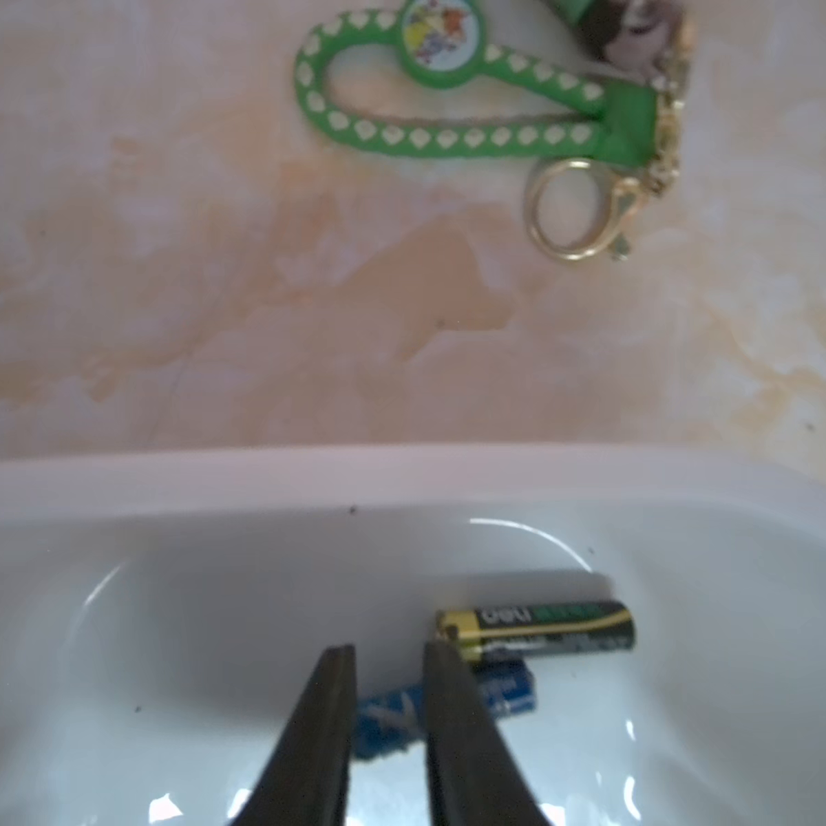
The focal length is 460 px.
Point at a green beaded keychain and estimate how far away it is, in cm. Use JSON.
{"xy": [619, 139], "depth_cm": 11.3}
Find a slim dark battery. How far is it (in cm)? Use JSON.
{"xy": [509, 632], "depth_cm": 10.3}
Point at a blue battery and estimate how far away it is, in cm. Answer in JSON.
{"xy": [389, 715], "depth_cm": 10.0}
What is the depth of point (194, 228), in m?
0.112
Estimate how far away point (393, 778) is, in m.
0.108
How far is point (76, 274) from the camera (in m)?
0.110
